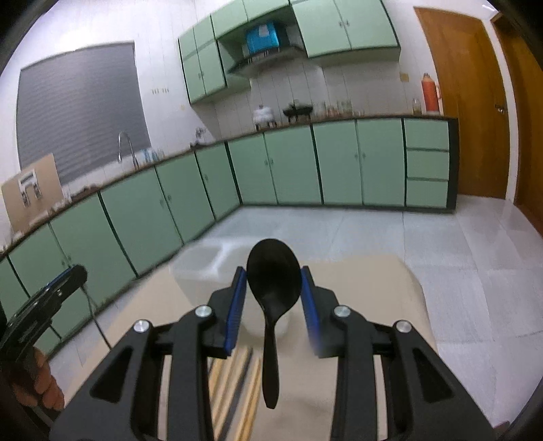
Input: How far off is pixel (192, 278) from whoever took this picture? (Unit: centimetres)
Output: 23.8
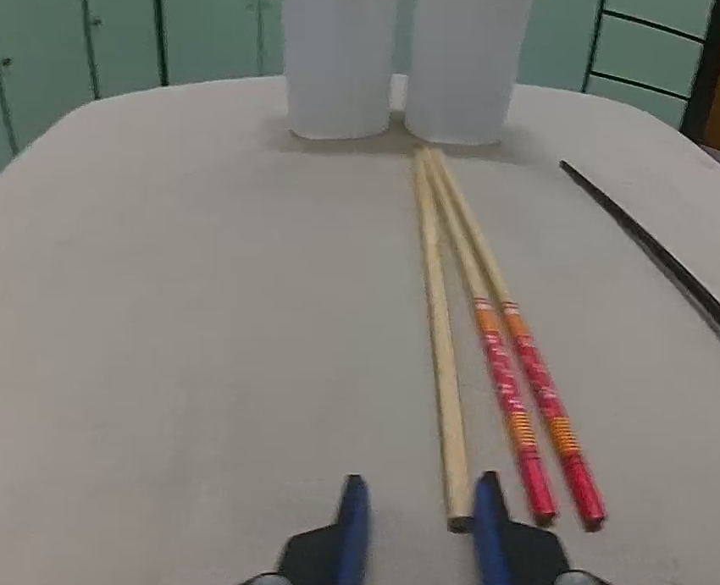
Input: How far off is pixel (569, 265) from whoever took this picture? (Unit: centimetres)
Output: 21.2
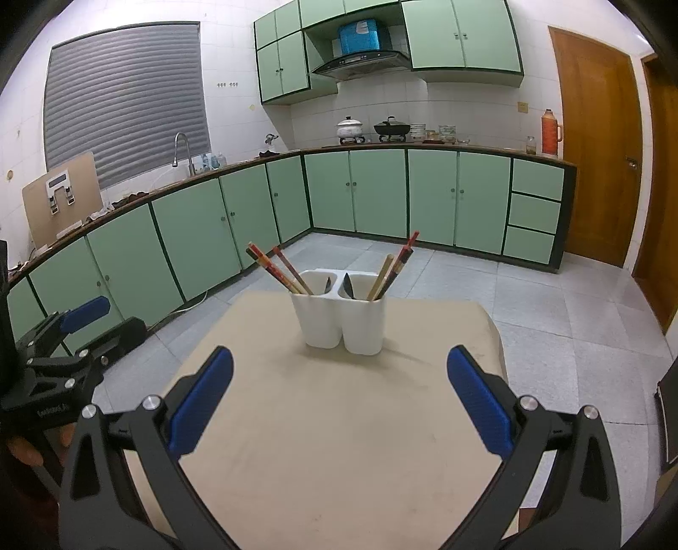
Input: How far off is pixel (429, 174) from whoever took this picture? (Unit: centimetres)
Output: 159.6
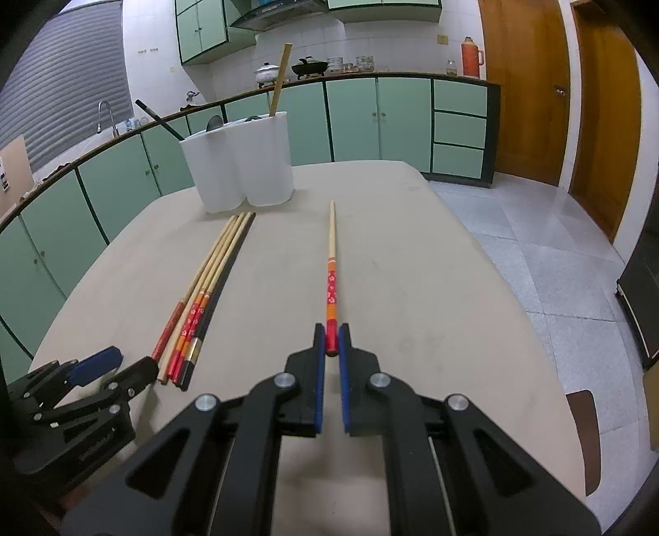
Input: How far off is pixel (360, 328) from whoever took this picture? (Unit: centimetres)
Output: 16.4
